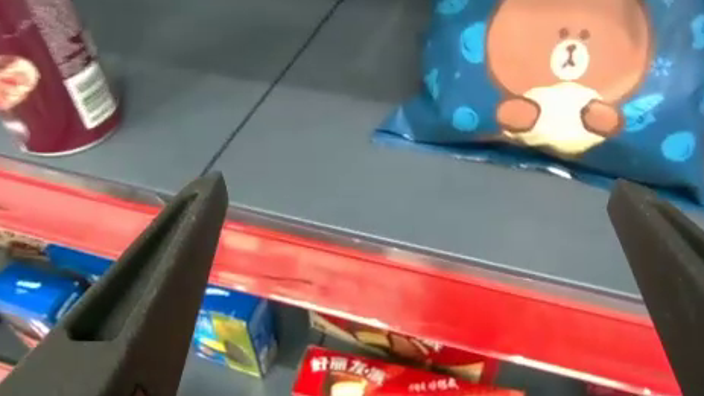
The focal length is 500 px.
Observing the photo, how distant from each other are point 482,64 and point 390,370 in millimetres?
381

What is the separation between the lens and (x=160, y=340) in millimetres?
87

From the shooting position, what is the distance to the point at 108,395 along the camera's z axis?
7.0 cm

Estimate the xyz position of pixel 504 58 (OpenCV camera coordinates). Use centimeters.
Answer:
(8.2, -7.5, 26.2)

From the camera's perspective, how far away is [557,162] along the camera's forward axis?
30.5 centimetres

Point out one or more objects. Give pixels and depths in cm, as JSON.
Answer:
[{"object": "bear-printed bag", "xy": [570, 57], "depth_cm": 25.1}]

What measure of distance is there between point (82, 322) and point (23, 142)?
28.9 cm

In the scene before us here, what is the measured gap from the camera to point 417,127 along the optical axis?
31.3 centimetres

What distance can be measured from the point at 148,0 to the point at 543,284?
16.61 inches

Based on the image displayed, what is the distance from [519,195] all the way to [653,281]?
202 mm

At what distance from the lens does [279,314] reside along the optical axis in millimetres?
719

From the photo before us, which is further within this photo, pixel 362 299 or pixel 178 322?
pixel 362 299

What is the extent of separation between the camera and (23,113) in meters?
0.302

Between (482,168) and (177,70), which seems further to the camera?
(177,70)

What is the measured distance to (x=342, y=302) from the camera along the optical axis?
28.4 cm

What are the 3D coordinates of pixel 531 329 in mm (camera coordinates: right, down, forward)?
(95, 70, 256)

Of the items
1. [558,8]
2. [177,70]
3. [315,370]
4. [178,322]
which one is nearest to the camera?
[178,322]

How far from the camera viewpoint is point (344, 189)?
0.298 meters
